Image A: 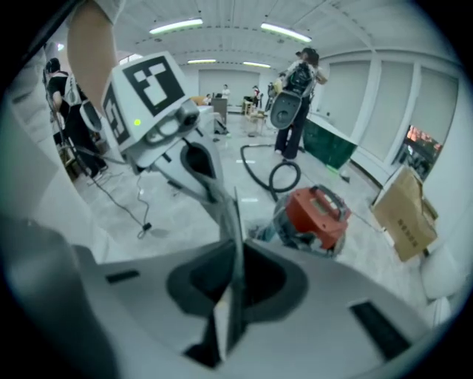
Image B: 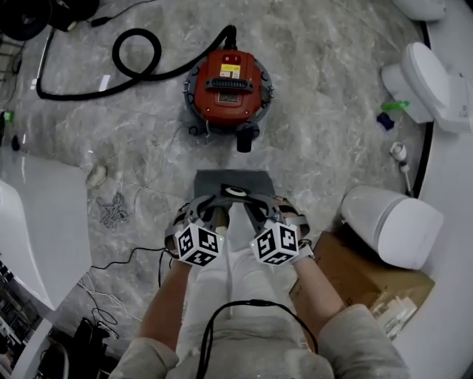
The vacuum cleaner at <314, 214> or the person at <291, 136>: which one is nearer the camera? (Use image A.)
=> vacuum cleaner
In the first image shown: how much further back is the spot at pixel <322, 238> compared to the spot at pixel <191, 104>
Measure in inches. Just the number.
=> 6
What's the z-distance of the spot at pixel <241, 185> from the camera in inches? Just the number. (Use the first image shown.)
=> 41
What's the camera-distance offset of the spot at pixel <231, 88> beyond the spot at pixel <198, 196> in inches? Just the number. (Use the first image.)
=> 209
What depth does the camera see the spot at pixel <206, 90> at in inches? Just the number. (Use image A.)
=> 213
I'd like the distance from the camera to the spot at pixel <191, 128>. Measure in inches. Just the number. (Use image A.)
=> 5
